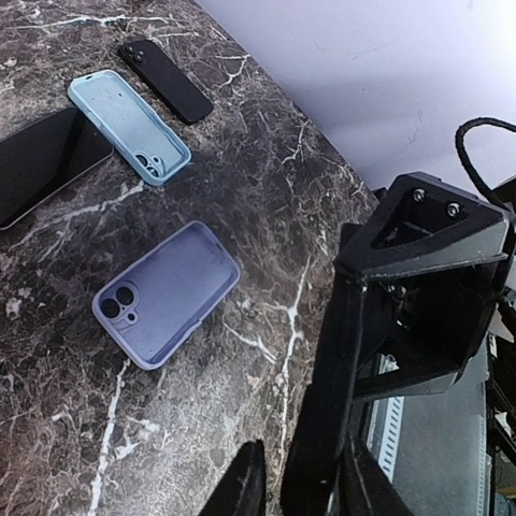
- Suppose the black phone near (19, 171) gets nudged to the left in the picture; would it end up more centred?
= no
- Would the right arm have the shorter reach to the black phone, if arms stood at the photo's left and right edges?
= no
